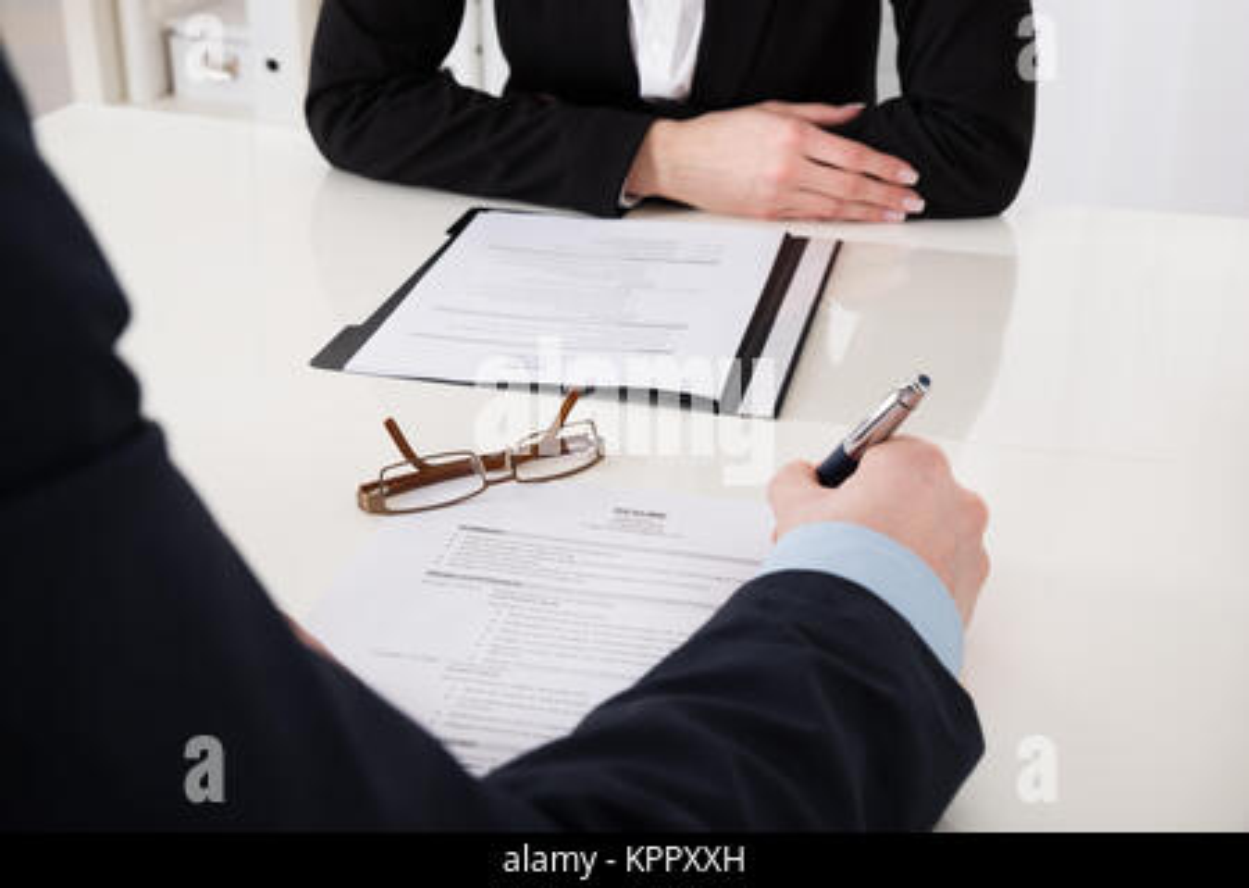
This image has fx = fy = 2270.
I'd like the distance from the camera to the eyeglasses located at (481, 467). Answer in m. 1.09 m
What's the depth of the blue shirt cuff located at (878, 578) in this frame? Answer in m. 0.91 m
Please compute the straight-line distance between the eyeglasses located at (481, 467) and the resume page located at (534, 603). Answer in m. 0.12 m
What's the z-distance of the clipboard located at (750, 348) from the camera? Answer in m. 1.24 m
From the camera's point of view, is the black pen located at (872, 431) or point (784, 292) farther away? point (784, 292)
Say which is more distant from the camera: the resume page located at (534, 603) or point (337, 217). point (337, 217)
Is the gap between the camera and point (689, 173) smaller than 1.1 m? nope
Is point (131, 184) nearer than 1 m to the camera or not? nope
